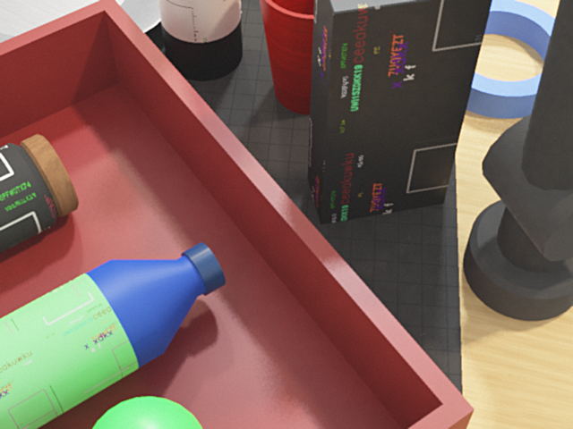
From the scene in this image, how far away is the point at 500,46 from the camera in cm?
72.2

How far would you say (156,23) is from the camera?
70.0 centimetres

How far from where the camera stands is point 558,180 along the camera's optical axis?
485 millimetres

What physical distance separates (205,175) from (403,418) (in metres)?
0.21

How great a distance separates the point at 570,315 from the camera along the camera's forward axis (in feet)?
1.90

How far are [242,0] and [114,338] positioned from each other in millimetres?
353

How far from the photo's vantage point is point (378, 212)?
620 millimetres

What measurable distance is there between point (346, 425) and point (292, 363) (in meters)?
0.05

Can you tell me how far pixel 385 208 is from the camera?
61.9 centimetres

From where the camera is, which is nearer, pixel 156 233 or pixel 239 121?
pixel 156 233

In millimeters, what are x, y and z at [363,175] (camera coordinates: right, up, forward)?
(49, 25, 583)

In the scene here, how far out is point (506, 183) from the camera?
517 mm

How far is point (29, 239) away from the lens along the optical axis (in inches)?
23.91

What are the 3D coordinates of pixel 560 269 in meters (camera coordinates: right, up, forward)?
(0.167, -0.034, 0.558)

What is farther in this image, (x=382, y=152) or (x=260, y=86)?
(x=260, y=86)

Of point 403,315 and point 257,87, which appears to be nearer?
point 403,315

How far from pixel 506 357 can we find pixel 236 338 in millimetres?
166
